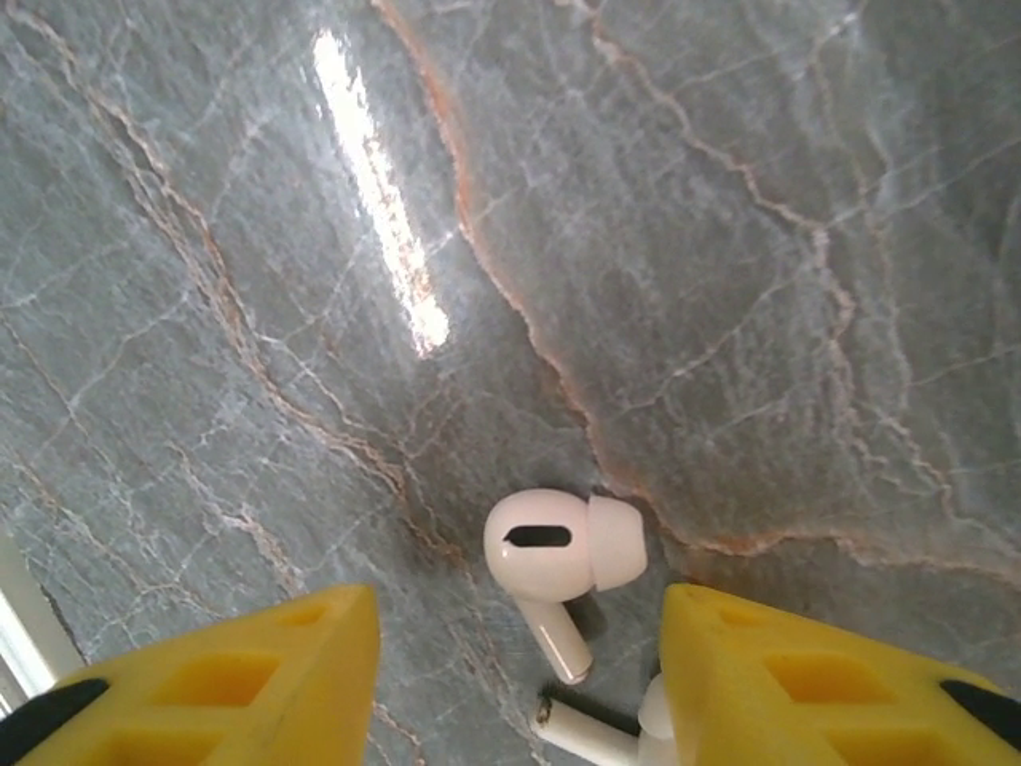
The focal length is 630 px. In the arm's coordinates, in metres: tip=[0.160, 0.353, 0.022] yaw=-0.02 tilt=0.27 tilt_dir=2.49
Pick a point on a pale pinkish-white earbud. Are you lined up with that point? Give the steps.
Pale pinkish-white earbud: pixel (562, 551)
Going straight down, the gripper lands at: (521, 605)
Error right in the picture ≈ 0.007 m
Error up in the picture ≈ 0.011 m
Picture right, in the arm's axes = (cos(yaw), sin(yaw)) = (cos(-0.02), sin(-0.02)) = (1.000, -0.020)
Picture up, in the arm's axes = (-sin(yaw), cos(yaw)) = (0.020, 1.000)
Move = error right × picture right + error up × picture up = 0.007 × (1.000, -0.020) + 0.011 × (0.020, 1.000) = (0.007, 0.011) m
New position = tip + move = (0.160, 0.353) + (0.007, 0.011) = (0.167, 0.364) m
Length of the move = √(0.007² + 0.011²) = 0.013 m
Lined up (within 0.02 m)? 0.013 < 0.02, so yes
